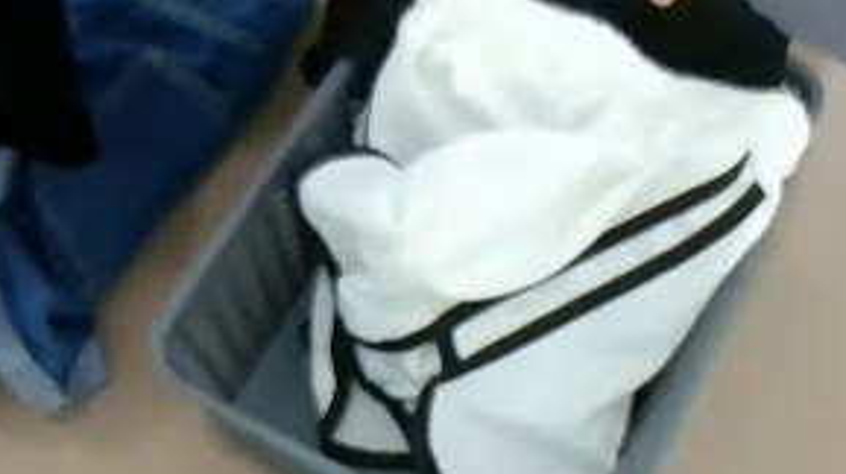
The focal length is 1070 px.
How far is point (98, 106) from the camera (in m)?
0.54
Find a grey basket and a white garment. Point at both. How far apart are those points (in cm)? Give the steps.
Grey basket: at (232, 329), depth ≈ 51.4 cm
White garment: at (551, 197), depth ≈ 46.7 cm
Offset in the image plane ≈ 16.9 cm
Depth offset = 51.4 − 46.7 = 4.7 cm
Straight-line distance = √(offset in the image plane² + depth offset²) = √(16.9² + 4.7²) = 17.5 cm
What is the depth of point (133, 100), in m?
0.55
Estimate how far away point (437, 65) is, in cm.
49.9
